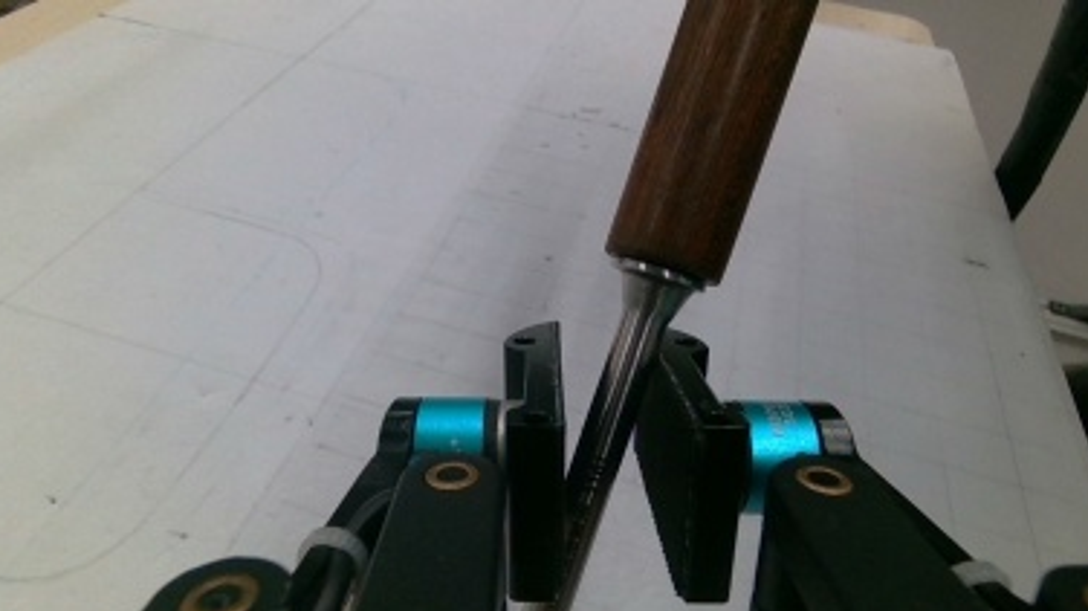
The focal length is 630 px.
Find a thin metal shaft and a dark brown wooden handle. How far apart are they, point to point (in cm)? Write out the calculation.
Thin metal shaft: at (658, 288), depth ~ 8.6 cm
Dark brown wooden handle: at (739, 36), depth ~ 7.9 cm
Gap in the image plane ~ 3.2 cm
Depth gap = 8.6 - 7.9 = 0.7 cm
Total distance = sqrt(gap in the image plane**2 + depth gap**2) = sqrt(3.2**2 + 0.7**2) = 3.3 cm
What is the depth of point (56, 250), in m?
0.238
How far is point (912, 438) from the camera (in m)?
0.210
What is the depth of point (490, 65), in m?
0.358
